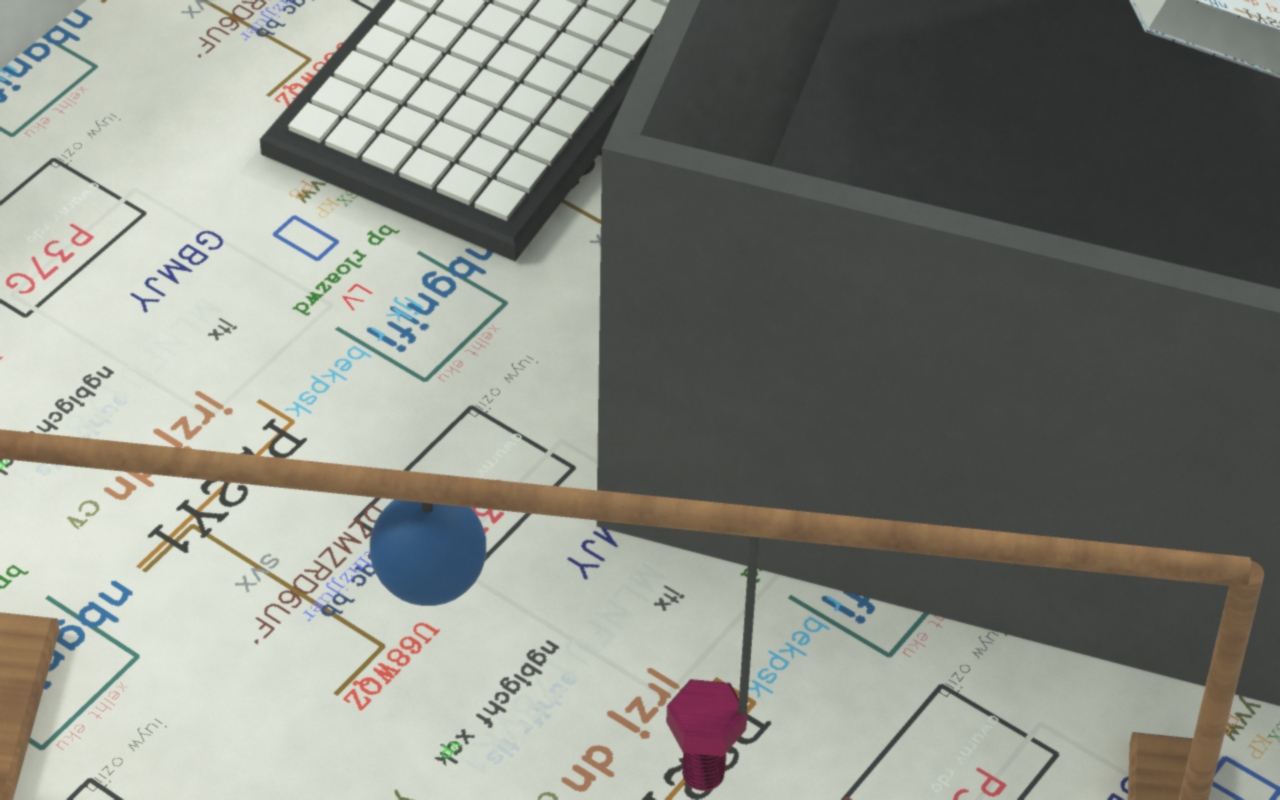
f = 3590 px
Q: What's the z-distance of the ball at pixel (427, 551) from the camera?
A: 1.20 m
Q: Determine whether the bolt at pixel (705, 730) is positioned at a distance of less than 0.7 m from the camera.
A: Nope
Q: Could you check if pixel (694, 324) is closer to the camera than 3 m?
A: Yep
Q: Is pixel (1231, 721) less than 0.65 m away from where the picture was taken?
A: Nope
